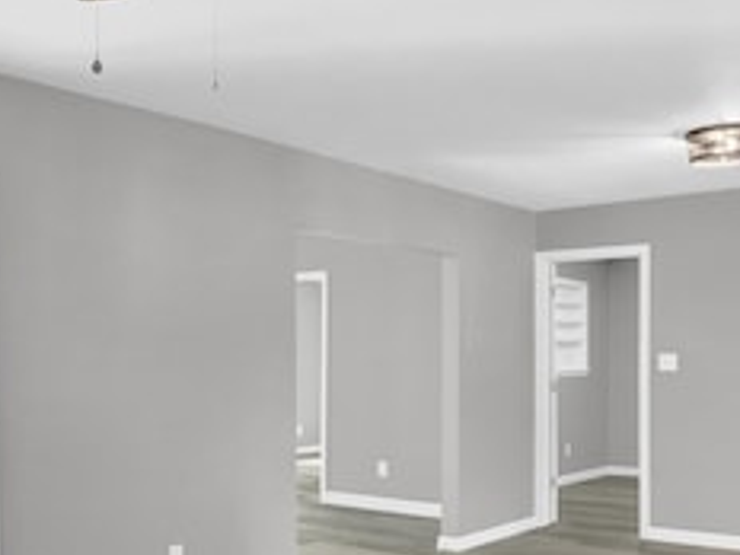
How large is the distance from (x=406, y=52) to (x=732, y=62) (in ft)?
4.27

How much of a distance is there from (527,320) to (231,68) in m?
4.51

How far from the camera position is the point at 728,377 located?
7401mm

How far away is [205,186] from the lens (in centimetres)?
494

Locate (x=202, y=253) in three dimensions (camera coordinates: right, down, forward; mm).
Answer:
(-848, -116, 4885)

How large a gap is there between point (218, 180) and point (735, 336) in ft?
13.5

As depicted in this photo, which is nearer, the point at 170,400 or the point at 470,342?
the point at 170,400

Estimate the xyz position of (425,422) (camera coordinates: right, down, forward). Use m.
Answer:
(0.42, 1.23, 8.49)

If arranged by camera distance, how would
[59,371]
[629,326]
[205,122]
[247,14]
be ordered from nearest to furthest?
[247,14], [59,371], [205,122], [629,326]

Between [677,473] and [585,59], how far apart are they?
422 cm

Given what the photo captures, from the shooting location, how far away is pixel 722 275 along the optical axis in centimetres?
747

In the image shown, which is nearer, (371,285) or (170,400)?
(170,400)

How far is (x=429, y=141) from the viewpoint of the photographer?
5.61m

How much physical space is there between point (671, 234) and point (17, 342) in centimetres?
520

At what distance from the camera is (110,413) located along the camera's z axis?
430cm

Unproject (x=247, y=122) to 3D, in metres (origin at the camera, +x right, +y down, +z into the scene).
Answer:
(-0.64, -0.76, 4.99)

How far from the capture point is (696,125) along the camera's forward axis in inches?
214

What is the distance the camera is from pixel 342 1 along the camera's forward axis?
134 inches

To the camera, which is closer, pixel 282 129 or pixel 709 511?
pixel 282 129

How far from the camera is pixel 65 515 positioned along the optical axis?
159 inches

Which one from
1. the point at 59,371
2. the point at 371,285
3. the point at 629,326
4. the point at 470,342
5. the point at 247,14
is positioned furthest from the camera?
the point at 629,326

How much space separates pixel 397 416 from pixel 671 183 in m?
2.90

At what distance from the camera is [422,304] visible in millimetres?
8690
